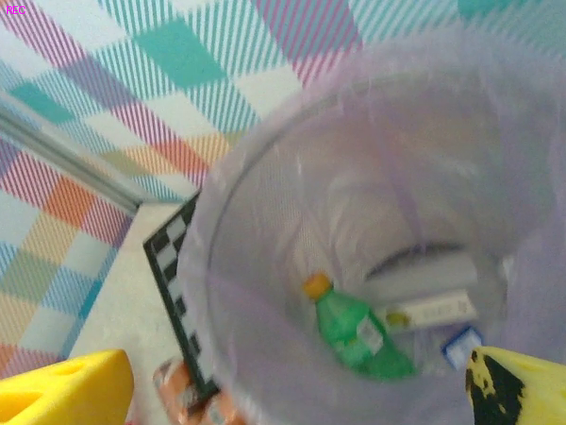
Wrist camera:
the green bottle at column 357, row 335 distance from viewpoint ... 37.6 centimetres.
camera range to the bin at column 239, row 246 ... 31.8 centimetres.
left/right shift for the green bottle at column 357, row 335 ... 6.5 centimetres to the right.
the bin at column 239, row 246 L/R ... Left.
